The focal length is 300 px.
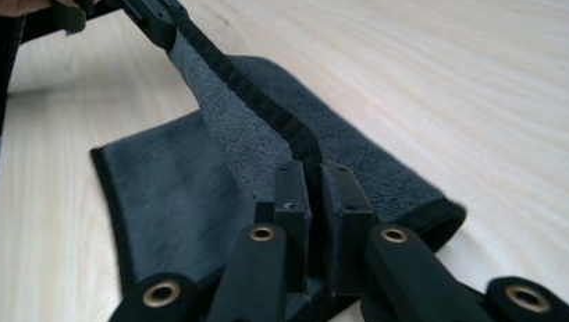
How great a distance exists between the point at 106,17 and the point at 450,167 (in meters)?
0.513

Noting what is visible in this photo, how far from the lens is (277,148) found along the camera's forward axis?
11.9 cm

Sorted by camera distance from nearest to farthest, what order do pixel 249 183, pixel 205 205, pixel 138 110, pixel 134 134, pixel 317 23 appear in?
pixel 249 183 → pixel 205 205 → pixel 134 134 → pixel 138 110 → pixel 317 23

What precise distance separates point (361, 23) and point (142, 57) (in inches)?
9.93

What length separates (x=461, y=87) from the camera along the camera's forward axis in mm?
239

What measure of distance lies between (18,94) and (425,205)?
425 mm

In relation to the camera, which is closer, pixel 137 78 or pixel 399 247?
pixel 399 247

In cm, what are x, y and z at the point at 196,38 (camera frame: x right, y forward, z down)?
(-5.3, 18.1, -7.4)

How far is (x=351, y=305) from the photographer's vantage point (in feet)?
0.452

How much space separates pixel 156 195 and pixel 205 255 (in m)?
0.064

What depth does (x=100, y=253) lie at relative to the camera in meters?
0.184

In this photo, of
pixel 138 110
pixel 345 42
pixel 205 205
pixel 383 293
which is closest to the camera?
pixel 383 293

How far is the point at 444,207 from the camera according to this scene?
11.8cm

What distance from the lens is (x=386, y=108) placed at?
0.772ft

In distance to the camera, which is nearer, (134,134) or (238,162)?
(238,162)

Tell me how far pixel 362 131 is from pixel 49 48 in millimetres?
445

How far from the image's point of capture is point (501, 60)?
25.4 cm

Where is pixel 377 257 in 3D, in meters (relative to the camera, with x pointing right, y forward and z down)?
(0.020, 0.063, 0.020)

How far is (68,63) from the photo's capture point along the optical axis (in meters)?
0.368

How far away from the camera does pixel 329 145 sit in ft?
0.597

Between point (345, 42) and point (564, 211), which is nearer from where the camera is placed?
point (564, 211)

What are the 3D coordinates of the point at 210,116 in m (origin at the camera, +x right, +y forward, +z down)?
(-0.040, 0.163, -0.024)

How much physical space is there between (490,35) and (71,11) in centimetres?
37.6
